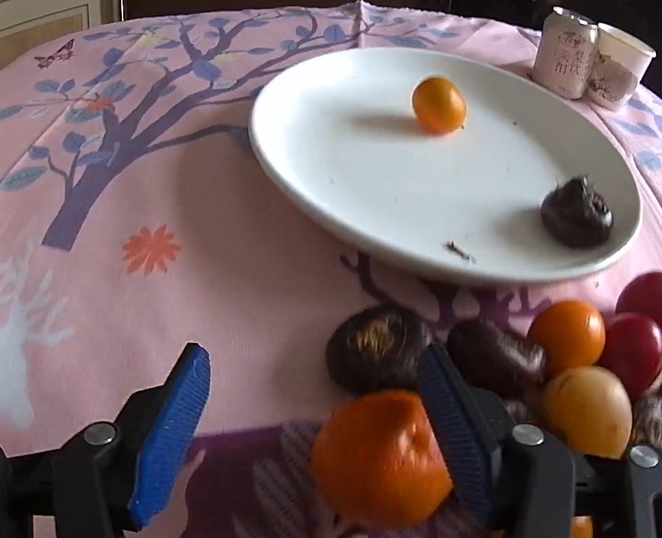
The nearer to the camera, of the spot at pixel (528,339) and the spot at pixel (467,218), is the spot at pixel (528,339).
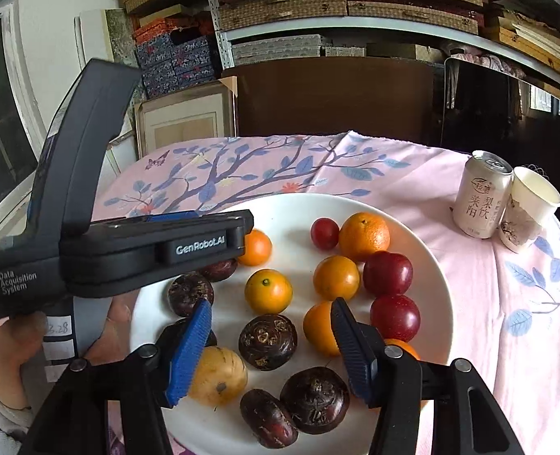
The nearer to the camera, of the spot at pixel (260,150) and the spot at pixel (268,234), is the spot at pixel (268,234).
